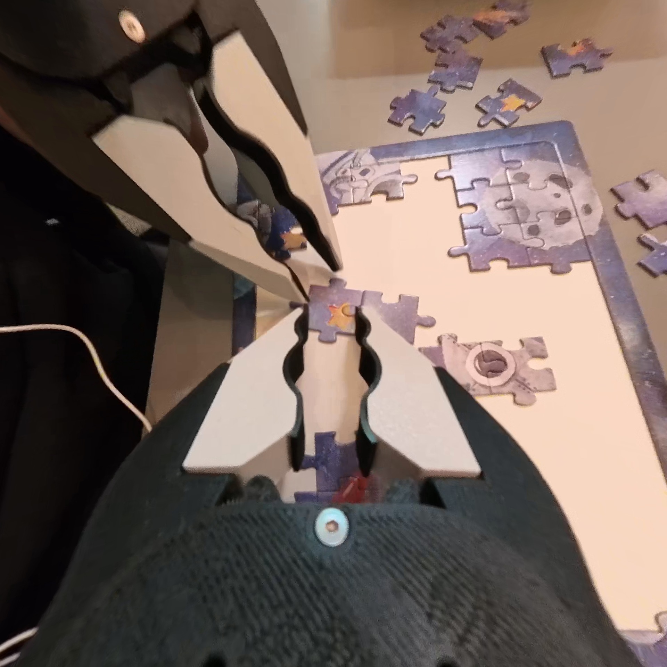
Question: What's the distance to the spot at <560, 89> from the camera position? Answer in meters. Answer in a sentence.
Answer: Looking through the camera, the spot at <560, 89> is about 0.184 m away.

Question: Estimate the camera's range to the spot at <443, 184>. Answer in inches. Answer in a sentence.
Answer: Looking through the camera, the spot at <443, 184> is about 6.9 in away.

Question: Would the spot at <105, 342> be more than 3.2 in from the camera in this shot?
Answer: Yes

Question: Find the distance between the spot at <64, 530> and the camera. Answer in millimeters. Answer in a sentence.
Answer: The z-distance from the camera to the spot at <64, 530> is 142 mm.

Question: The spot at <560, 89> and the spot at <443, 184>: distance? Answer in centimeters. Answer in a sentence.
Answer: A straight line from the spot at <560, 89> to the spot at <443, 184> would be 10.5 cm long.

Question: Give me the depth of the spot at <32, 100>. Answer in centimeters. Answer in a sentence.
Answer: The distance from the camera to the spot at <32, 100> is 8.4 cm.

